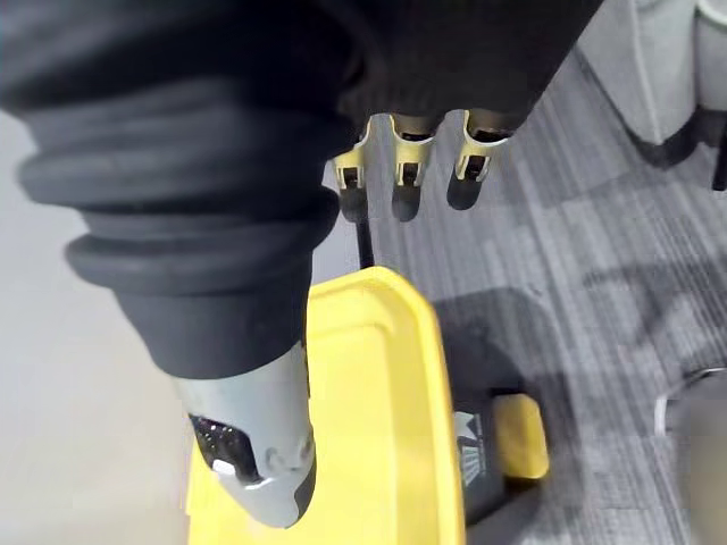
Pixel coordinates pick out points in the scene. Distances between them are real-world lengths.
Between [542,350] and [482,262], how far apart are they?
203 millimetres

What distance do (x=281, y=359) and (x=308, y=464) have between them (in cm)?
3.5

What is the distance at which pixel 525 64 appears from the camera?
0.209ft

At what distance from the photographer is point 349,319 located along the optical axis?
12.39 inches

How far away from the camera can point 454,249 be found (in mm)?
747

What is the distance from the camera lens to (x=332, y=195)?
0.061m

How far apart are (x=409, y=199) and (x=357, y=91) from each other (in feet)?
0.373

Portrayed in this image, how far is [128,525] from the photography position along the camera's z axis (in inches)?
14.24

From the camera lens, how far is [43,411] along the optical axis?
34.5cm

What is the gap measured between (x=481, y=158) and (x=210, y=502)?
41.5 cm

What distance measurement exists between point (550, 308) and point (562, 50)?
61.5cm

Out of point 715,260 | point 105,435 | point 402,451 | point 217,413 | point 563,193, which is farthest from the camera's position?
point 563,193

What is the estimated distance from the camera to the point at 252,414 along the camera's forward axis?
6.4 cm

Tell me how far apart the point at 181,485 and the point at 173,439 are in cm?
5.3

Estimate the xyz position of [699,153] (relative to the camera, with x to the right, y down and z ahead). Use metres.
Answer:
(0.524, -0.196, 0.507)

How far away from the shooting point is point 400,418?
0.258 metres

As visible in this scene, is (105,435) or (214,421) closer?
(214,421)

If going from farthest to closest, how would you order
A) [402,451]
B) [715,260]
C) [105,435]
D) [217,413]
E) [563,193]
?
[563,193] > [715,260] > [105,435] > [402,451] > [217,413]

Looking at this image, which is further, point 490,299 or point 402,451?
point 490,299

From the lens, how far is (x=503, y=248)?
0.675m

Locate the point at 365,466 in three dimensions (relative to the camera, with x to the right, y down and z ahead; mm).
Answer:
(9, 139, 261)

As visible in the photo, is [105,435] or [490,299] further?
[490,299]

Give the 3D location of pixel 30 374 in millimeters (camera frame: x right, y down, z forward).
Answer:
(-331, 93, 348)
